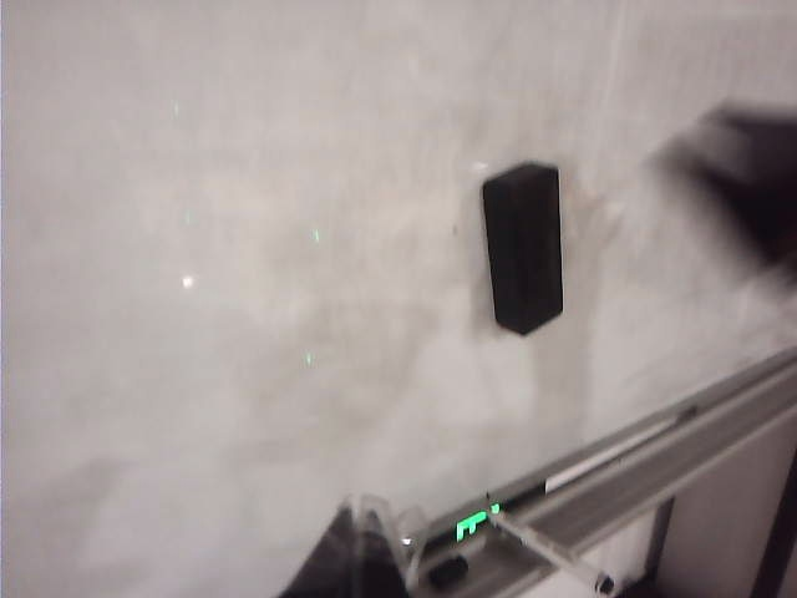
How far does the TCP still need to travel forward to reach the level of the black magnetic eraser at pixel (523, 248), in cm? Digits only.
31.5
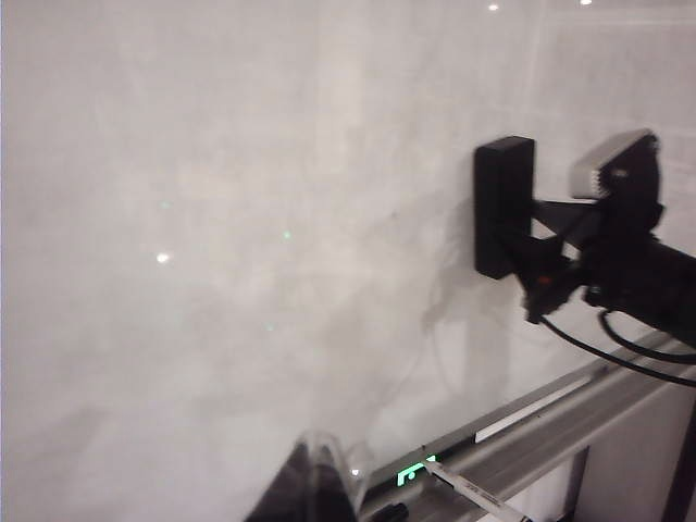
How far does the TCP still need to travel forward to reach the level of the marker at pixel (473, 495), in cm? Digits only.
24.3
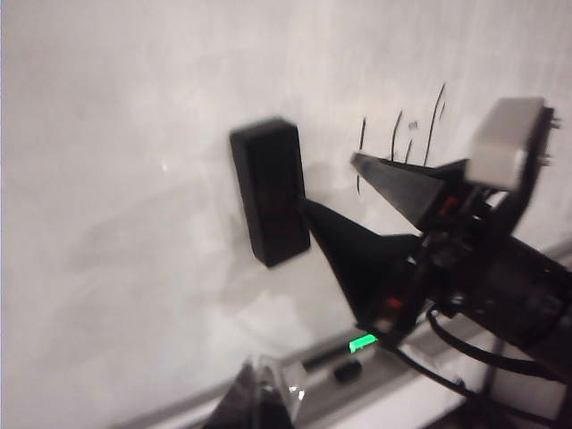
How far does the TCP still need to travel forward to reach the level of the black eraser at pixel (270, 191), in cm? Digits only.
24.4
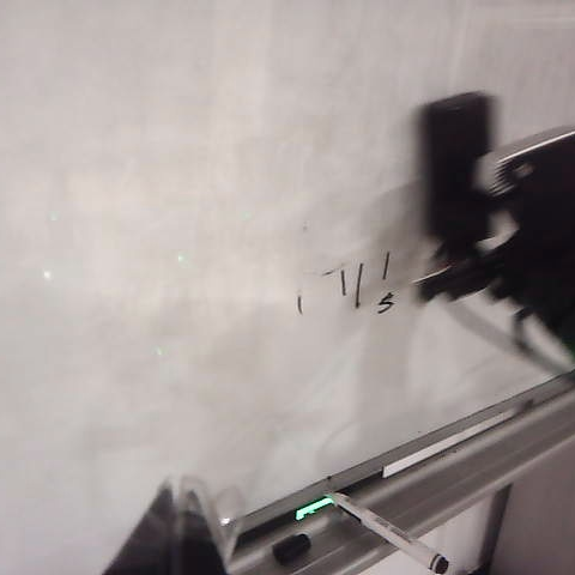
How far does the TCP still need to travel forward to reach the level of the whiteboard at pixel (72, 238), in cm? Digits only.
22.6
